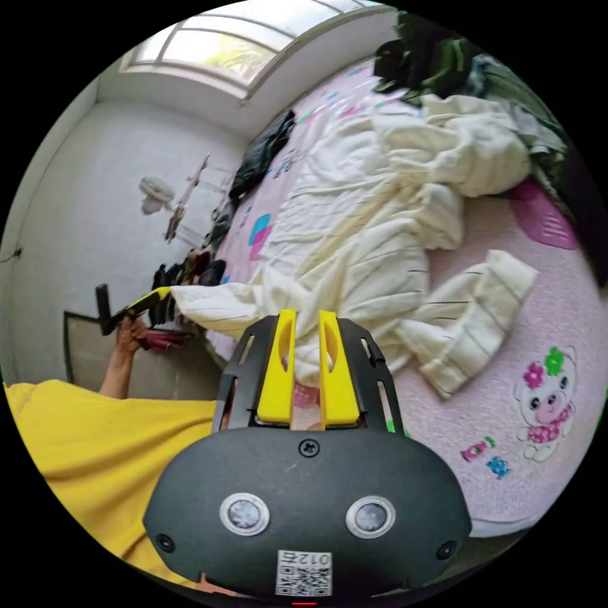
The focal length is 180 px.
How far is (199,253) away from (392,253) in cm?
119.8

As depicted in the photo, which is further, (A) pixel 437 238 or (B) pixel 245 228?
(B) pixel 245 228

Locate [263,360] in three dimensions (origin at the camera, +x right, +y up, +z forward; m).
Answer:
(-0.020, -0.023, 0.079)

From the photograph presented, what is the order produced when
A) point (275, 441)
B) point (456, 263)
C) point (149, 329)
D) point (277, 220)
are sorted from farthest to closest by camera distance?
point (149, 329) → point (277, 220) → point (456, 263) → point (275, 441)

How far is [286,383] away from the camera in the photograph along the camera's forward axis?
70mm

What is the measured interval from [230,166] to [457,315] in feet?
7.080

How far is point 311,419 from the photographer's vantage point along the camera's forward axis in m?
0.243

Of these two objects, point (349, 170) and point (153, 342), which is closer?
point (349, 170)

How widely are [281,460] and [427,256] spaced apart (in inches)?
9.11

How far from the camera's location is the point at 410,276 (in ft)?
0.523

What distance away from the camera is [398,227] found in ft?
0.515

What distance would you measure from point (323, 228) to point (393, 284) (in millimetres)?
198

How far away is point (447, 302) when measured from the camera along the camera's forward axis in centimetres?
14.9

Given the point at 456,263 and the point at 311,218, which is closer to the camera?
the point at 456,263

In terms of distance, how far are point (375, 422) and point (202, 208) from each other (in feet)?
6.138

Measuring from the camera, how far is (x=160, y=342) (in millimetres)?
1226

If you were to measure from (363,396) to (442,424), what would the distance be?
156 mm

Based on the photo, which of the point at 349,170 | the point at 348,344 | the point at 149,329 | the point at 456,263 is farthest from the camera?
the point at 149,329

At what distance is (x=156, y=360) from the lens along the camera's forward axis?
1248mm

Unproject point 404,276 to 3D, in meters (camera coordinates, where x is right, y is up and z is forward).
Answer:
(0.099, 0.034, 0.161)

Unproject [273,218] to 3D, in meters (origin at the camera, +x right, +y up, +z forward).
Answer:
(-0.095, 0.272, 0.480)

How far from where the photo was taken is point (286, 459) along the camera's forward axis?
0.133 feet

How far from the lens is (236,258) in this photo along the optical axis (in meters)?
0.648
